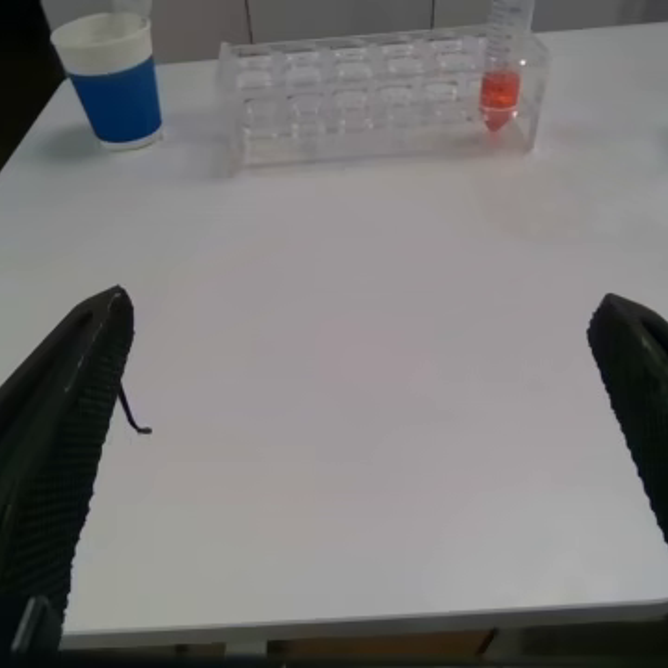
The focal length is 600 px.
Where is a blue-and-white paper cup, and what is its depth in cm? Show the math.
Location: (102, 43)
Opposite edges: (75, 86), (154, 76)
Size in pixels = sqrt((154 - 75)^2 + (86 - 76)^2) = 80 px
Actual size: about 6.2 cm
Depth = focal length * actual size / size in pixels = 600 * 6.2 / 80 = 46.5 cm
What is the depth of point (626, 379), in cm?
10.8
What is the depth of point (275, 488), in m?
0.278
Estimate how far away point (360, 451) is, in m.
0.288
